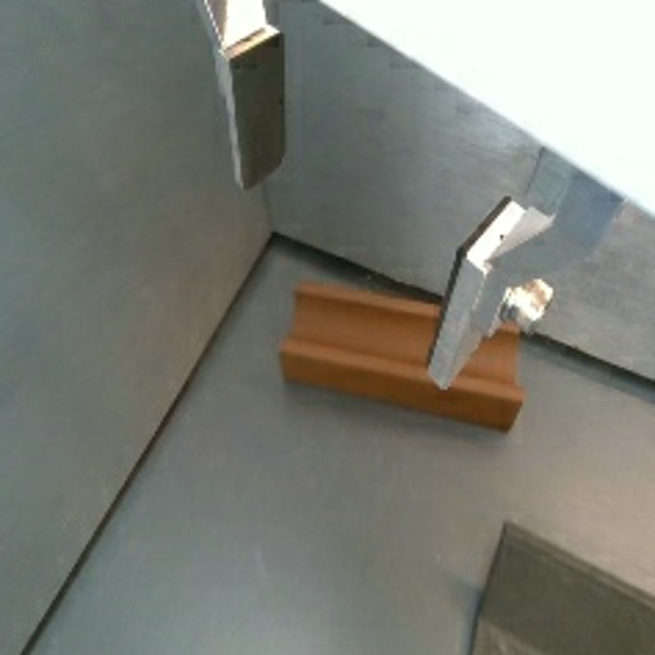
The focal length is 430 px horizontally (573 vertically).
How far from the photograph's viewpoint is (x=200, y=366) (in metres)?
0.30

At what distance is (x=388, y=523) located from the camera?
249mm

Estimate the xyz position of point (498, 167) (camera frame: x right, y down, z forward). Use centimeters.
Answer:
(11.7, -8.2, 29.9)

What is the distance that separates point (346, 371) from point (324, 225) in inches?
4.15

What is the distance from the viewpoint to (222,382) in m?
0.30

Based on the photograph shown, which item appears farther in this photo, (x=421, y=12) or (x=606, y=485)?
(x=606, y=485)

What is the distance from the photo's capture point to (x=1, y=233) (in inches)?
8.98

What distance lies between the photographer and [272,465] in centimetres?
26.8

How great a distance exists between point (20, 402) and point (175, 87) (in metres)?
0.19

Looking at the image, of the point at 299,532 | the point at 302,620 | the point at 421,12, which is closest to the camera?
the point at 421,12

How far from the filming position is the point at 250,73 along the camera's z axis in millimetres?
139

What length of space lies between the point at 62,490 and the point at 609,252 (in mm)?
348

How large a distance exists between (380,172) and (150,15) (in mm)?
182

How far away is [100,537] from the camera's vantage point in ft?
0.81

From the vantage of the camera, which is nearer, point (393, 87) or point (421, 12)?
point (421, 12)

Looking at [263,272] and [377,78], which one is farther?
[263,272]

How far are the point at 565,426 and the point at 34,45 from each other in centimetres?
36.6

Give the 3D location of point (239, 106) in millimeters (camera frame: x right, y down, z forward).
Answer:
(-29, -55, 143)

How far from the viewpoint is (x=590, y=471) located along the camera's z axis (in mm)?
260

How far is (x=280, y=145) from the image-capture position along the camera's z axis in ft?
0.53

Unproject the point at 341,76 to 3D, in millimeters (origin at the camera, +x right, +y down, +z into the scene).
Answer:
(10, -142, 327)

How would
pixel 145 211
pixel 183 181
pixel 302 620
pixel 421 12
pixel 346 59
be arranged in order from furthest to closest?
1. pixel 346 59
2. pixel 183 181
3. pixel 145 211
4. pixel 302 620
5. pixel 421 12

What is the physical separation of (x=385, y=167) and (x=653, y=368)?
0.20 metres
